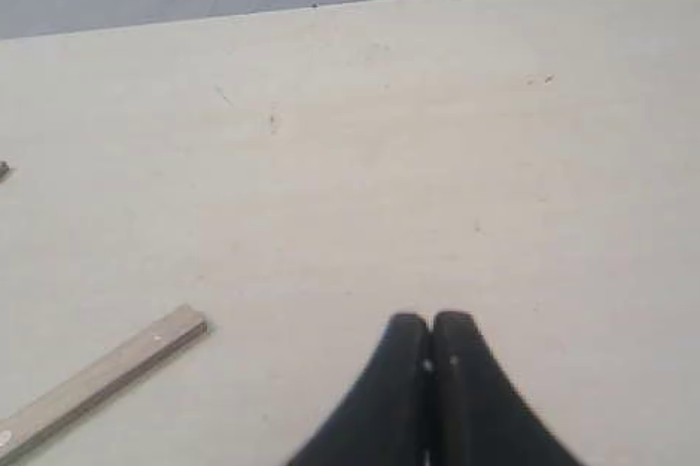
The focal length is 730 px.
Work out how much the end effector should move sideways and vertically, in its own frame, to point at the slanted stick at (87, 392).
It's 15.1 cm left and 13.3 cm down.
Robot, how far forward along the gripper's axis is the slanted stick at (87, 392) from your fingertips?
17.3 cm more.
